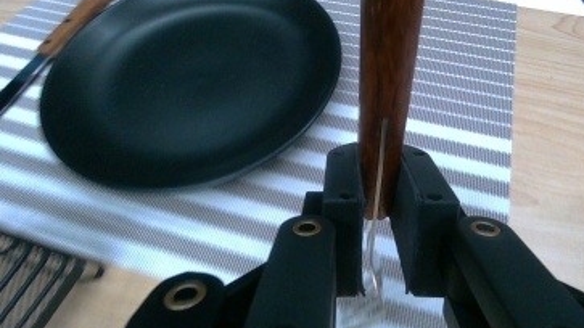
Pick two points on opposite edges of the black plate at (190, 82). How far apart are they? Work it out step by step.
Actual size ≈ 20.9 cm
Edges: (40, 104), (340, 57)
Size in the image = √((340 − 40)² + (104 − 57)²) = 304 px
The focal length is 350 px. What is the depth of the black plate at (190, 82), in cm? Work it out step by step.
Depth = focal length × actual size ÷ size in the image = 350 × 20.9 ÷ 304 = 24.1 cm
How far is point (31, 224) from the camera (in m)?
0.222
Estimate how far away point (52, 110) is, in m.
0.236
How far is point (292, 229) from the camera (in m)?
0.070
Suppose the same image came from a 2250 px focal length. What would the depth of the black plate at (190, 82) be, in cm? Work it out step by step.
Depth = focal length × actual size ÷ size in the image = 2250 × 20.9 ÷ 304 = 154.7 cm
